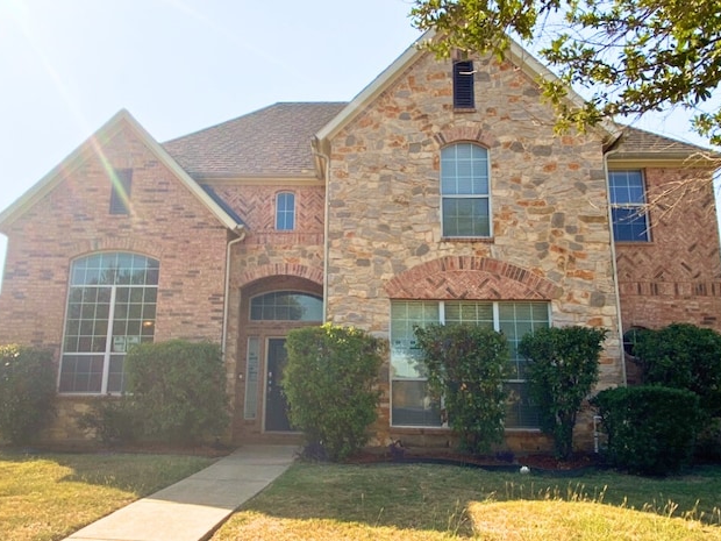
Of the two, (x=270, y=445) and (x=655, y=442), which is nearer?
(x=655, y=442)

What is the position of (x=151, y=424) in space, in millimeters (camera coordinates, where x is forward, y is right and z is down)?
(10211, -3786, 2782)

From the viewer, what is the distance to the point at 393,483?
7.20 m

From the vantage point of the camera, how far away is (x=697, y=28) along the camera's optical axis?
5.03 metres

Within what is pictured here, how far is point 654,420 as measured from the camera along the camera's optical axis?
8583mm

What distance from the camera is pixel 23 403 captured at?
415 inches

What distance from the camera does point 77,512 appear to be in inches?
228

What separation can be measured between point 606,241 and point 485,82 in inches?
161

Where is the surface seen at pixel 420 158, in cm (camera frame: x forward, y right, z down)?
(1145, 121, -227)

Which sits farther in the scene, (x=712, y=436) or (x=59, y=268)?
(x=59, y=268)

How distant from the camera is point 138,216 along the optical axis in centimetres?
1223

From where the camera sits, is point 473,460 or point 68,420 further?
point 68,420

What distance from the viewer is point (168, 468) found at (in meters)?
8.19

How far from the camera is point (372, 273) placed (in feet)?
36.0

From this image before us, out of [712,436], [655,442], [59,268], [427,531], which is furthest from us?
[59,268]

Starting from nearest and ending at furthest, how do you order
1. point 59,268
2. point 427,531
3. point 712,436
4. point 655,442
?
point 427,531 → point 655,442 → point 712,436 → point 59,268

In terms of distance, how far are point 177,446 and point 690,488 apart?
8.36 meters

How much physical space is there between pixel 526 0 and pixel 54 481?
7918 millimetres

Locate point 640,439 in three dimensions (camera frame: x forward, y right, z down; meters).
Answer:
(8.55, 4.22, 2.55)

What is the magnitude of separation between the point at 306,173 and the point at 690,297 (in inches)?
347

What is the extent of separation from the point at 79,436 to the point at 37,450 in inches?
51.5

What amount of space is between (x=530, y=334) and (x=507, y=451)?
211 centimetres

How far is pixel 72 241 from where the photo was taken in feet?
39.8
